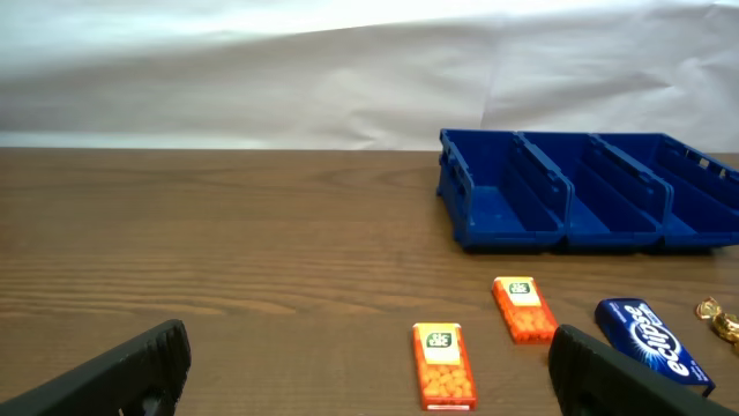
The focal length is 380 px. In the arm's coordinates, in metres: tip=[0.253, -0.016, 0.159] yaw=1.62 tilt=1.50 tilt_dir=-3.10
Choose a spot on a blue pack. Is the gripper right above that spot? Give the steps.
Blue pack: pixel (652, 340)
Spot straight below the gripper: below the picture
Offset right in the picture ≈ 0.214 m
Offset up in the picture ≈ 0.135 m
Picture right, in the arm's axes = (cos(yaw), sin(yaw)) = (cos(1.62), sin(1.62)) = (-0.049, 0.999)
Picture up, in the arm's axes = (-sin(yaw), cos(yaw)) = (-0.999, -0.049)
Move = offset right × picture right + offset up × picture up = 0.214 × (-0.049, 0.999) + 0.135 × (-0.999, -0.049) = (-0.145, 0.207) m
Goal = tip + move = (0.253, -0.016) + (-0.145, 0.207) = (0.108, 0.191) m
Length of the move = √((-0.145)² + 0.207²) = 0.253 m
Lined up (within 0.02 m)? 0.253 ≥ 0.02, so no
